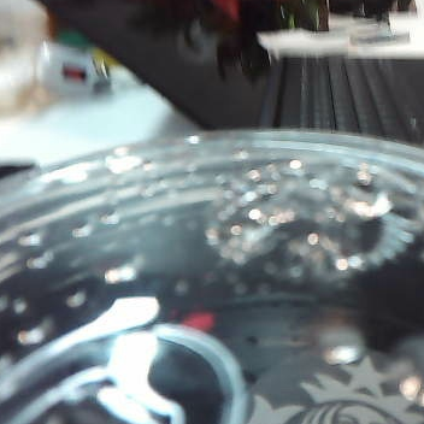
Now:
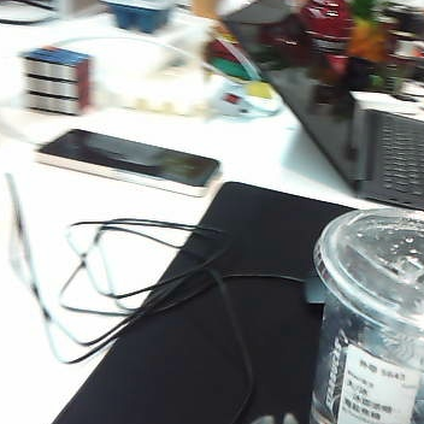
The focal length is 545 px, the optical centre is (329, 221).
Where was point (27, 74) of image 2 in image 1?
out of view
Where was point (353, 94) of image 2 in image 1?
[259, 38]
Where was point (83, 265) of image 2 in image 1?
out of view
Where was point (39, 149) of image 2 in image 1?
out of view
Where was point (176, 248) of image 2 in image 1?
out of view
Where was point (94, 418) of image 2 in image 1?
out of view
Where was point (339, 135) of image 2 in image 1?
[222, 88]
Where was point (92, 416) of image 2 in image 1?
out of view
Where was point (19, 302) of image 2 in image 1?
out of view
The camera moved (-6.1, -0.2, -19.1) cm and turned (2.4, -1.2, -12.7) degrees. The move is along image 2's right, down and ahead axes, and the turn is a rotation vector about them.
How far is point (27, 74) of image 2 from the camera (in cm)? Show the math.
In image 1: out of view, so can't triangulate
Estimated depth ≈ 59.1 cm
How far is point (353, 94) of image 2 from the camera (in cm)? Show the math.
In image 1: (259, 38)
Lens distortion: small
Without the rotation = (259, 38) rotated by (-2.4, 1.2, 12.7) degrees = (310, 54)
Parallax in x = 310 - 353 = -43 px
Pixels from centre = 310 - 329 = -19 px
Depth = (focal length * move right - pixels from centre * move ahead) / parallax = (545 * (-6.1) - (-19) * (-19.1)) / (-43) = (-3324.5 - 362.9) / (-43) = -3687.4 / (-43) = 85.8 cm
